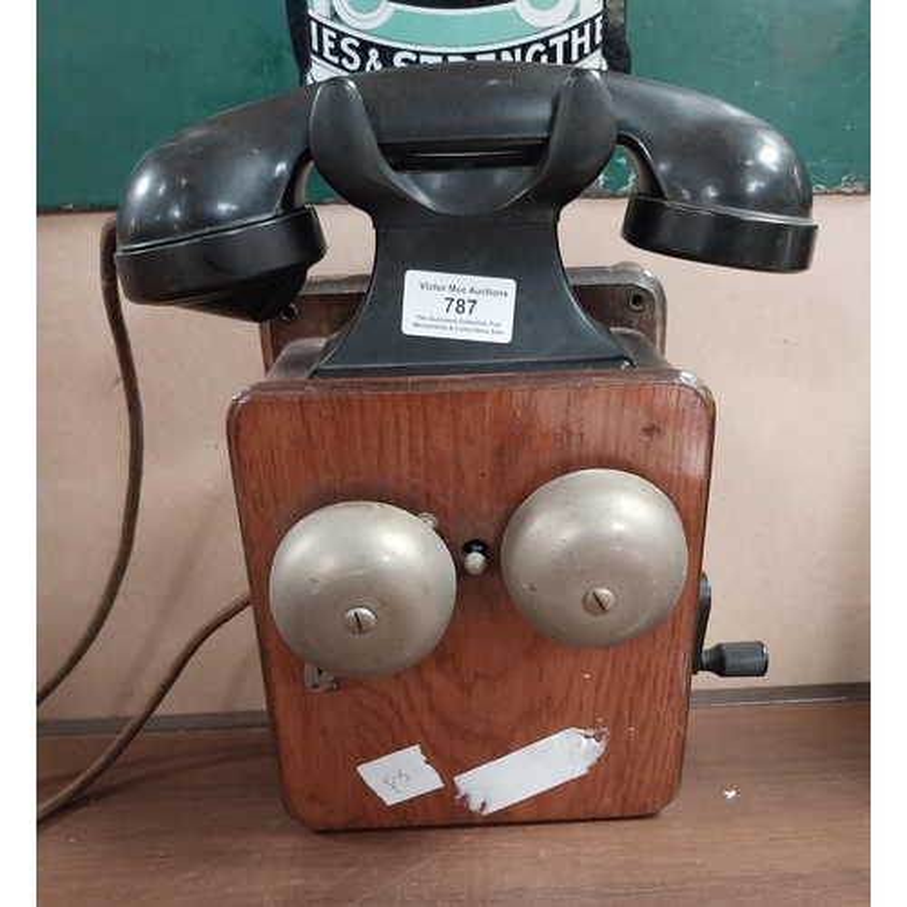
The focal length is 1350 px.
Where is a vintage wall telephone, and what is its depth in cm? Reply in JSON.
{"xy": [470, 429], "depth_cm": 44.4}
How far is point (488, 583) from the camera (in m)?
0.467
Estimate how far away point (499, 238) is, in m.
0.454
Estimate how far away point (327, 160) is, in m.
0.439
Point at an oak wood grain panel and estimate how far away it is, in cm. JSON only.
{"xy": [487, 632], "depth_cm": 47.4}
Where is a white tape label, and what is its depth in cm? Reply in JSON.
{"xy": [530, 770], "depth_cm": 49.8}
